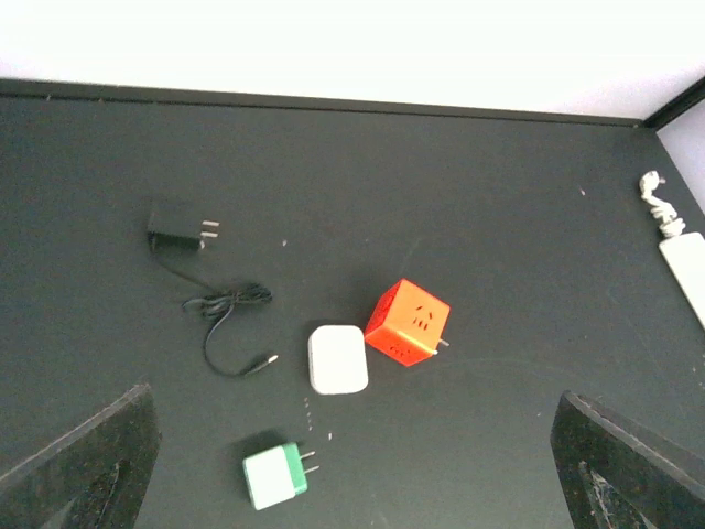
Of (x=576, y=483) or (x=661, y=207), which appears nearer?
(x=576, y=483)

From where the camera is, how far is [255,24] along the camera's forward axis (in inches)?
18.43

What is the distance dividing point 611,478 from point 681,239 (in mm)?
815

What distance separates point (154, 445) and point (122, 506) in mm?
14

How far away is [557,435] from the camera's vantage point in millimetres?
94

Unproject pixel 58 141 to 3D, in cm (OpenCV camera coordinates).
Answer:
(-29.7, -12.7, 43.2)

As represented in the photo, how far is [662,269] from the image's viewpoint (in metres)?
0.702

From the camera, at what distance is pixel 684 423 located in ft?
1.911

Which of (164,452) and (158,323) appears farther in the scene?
(158,323)

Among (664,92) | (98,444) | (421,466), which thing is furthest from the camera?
(664,92)

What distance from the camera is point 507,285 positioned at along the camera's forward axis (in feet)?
1.859

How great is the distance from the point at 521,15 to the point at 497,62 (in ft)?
0.242

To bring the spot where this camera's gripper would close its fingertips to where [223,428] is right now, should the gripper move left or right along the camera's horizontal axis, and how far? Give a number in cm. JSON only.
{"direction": "left", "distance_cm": 11.7}

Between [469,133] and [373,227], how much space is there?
0.255 m

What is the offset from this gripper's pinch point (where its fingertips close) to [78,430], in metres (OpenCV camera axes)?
(-0.048, -0.005, -0.022)

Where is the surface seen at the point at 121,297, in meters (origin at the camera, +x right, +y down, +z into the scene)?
(-0.213, 0.027, 0.395)

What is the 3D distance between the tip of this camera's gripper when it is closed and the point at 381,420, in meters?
0.362

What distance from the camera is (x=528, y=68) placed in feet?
2.157

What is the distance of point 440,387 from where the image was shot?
1.555 feet

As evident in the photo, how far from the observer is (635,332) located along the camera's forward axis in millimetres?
620

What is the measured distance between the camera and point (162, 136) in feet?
1.559

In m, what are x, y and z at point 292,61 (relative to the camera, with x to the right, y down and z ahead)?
(-0.075, -0.251, 0.525)

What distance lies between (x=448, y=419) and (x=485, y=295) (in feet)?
0.540

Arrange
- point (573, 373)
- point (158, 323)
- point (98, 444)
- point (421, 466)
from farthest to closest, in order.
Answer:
point (573, 373) → point (421, 466) → point (158, 323) → point (98, 444)

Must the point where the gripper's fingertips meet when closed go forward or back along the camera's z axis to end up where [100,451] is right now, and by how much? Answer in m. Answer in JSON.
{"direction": "back", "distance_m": 0.021}

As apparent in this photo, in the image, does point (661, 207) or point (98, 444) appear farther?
point (661, 207)

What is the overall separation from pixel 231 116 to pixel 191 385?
31.5 cm
